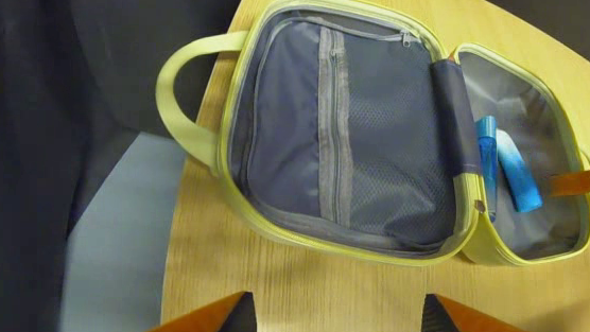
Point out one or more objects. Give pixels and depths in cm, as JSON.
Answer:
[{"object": "suitcase", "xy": [396, 142], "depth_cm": 31.9}, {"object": "table", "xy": [322, 322], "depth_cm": 27.0}]

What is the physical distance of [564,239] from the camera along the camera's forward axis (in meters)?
0.338

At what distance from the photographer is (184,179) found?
289mm

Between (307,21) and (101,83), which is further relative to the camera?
(101,83)

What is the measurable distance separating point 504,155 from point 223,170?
1.180 feet

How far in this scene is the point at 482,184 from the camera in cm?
28.7

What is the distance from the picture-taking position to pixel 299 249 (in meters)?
0.292

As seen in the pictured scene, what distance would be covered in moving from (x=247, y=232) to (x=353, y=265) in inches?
4.03

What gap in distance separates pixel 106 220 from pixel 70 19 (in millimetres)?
683

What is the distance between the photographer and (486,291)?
31.9cm

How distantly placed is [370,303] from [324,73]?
0.863 feet

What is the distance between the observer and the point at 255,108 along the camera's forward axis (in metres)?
0.293

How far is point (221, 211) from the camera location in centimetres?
28.8

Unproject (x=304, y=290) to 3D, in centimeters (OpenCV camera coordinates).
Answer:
(0.5, 12.3, 27.8)

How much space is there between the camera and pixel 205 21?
2.282ft

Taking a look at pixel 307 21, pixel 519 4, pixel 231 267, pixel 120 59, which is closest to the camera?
pixel 231 267

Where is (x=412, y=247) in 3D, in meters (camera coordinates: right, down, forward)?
(0.101, 0.082, 0.277)

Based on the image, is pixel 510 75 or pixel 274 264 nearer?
pixel 274 264
